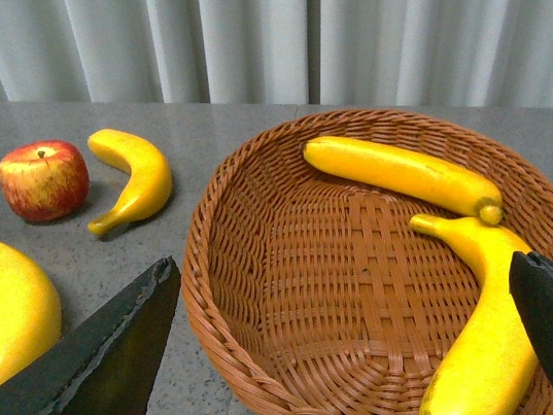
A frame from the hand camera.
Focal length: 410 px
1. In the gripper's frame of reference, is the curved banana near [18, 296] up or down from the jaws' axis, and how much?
down: 4.9 inches
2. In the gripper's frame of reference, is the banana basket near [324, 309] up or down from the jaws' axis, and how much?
down: 5.8 inches
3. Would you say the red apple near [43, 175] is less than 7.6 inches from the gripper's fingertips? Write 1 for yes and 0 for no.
0
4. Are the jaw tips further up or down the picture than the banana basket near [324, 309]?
up
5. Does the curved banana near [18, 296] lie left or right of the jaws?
left
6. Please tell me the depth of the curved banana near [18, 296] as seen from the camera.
roughly 10.0 inches
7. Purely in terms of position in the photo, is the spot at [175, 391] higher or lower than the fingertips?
lower
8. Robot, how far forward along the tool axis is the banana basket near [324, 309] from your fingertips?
roughly 4.6 inches
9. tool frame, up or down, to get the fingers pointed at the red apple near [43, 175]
down
